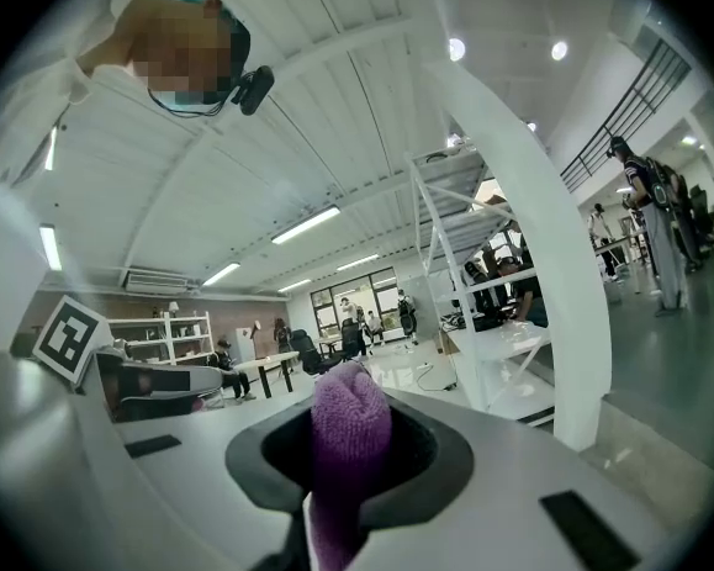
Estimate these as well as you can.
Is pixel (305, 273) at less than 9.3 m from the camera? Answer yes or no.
yes

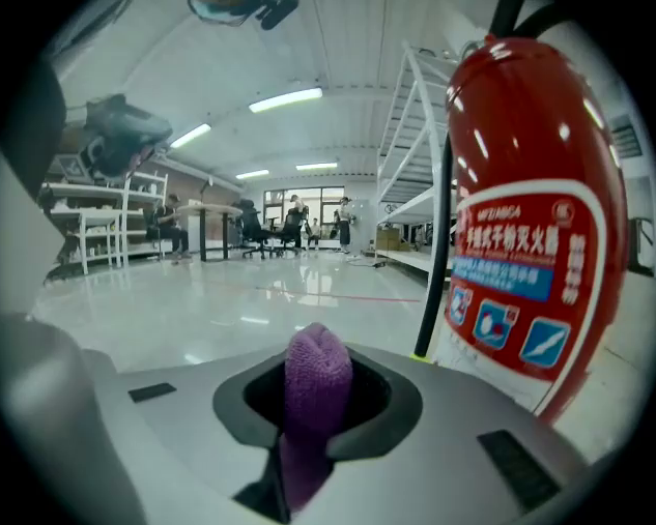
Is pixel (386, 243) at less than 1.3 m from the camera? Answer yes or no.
no

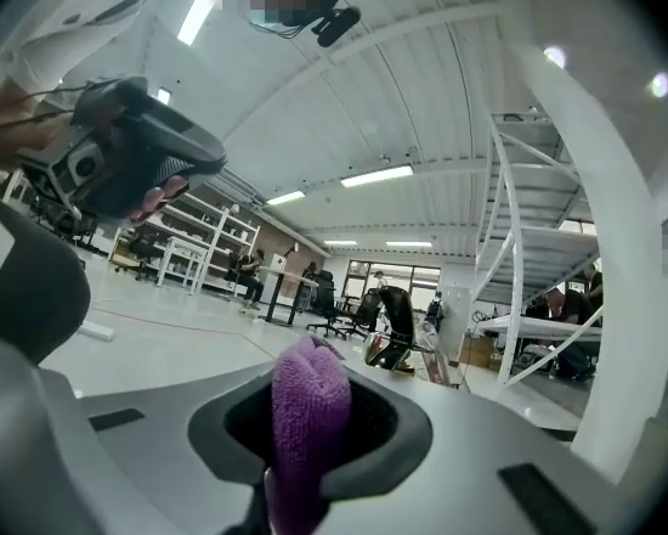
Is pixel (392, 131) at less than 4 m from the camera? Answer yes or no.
yes

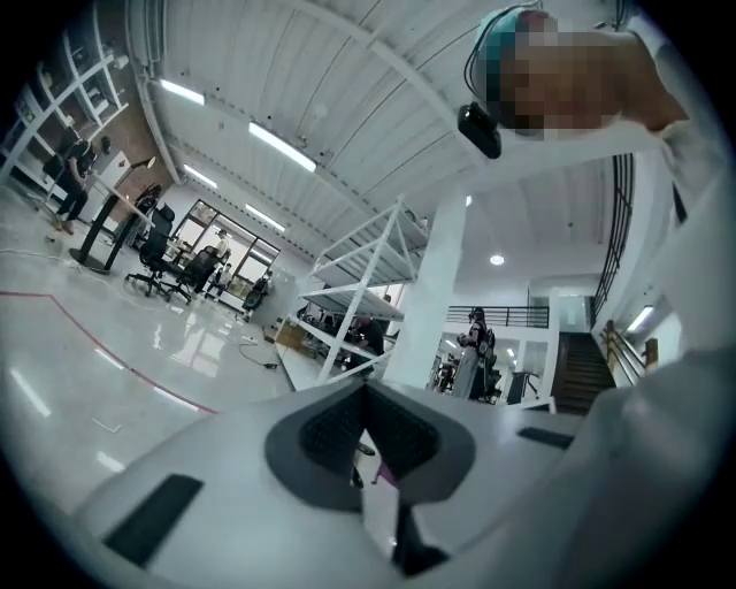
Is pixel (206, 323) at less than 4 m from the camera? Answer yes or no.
yes

